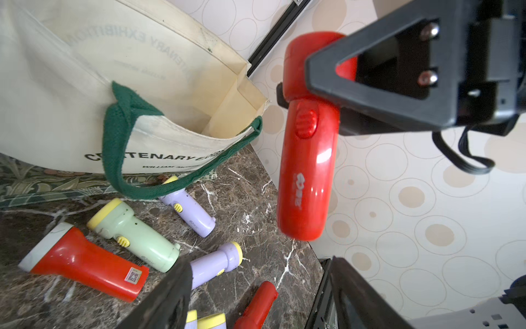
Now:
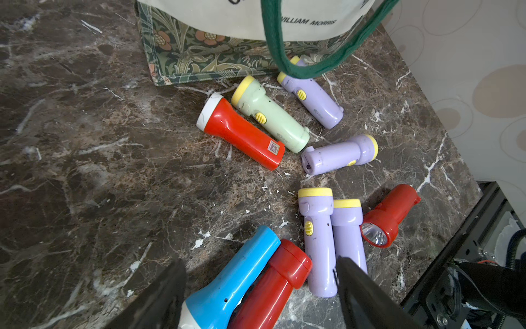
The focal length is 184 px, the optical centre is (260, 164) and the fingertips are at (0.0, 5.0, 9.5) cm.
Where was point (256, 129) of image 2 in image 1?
[113, 257]
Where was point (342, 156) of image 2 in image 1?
[211, 267]
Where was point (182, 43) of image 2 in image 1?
[22, 174]
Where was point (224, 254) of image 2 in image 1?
out of view
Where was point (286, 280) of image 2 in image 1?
out of view
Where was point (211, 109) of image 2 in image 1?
[49, 246]
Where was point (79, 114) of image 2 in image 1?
out of view
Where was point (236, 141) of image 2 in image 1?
[81, 276]
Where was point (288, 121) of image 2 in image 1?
[156, 241]
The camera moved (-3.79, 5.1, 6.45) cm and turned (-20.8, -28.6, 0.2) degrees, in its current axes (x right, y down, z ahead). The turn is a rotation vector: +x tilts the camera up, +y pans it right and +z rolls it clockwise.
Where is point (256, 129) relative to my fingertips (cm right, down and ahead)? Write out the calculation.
Same point in image 1: (113, 257)
Lens distortion: small, but non-square pixels can throw off triangulation
Depth ~ 24.5 cm
Right of the camera ~ -0.6 cm
Down from the camera ~ -4.4 cm
Offset = (right, down, depth) - fingertips = (-0.6, -4.4, 24.5) - (0.0, 5.0, 9.5) = (-0.6, -9.4, 15.0) cm
Would the fingertips close on that exact spot? no
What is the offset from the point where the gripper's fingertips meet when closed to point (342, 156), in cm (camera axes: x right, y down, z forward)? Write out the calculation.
Same point in image 1: (211, 267)
Lens distortion: small
With the camera's turn undone = (211, 267) rotated by (20.8, 28.6, -0.2) degrees = (306, 190)
Shift in x = 306 - 342 = -36 px
Pixels from centre = 306 - 260 = 46 px
Depth = (focal length * move right - pixels from centre * move ahead) / shift = (184 * (-3.79) - 46 * 6.45) / (-36) = (-697.36 - 296.7) / (-36) = -994.06 / (-36) = 27.6 cm
Right of the camera = (x - centre x) * depth / focal length = (342 - 260) * 27.6 / 184 = 12.3 cm
Down from the camera = (y - centre y) * depth / focal length = (156 - 164) * 27.6 / 184 = -1.2 cm
Offset = (right, down, depth) - fingertips = (12.3, -1.2, 27.6) - (0.0, 5.0, 9.5) = (12.3, -6.2, 18.1) cm
Would the fingertips close on that exact spot? no
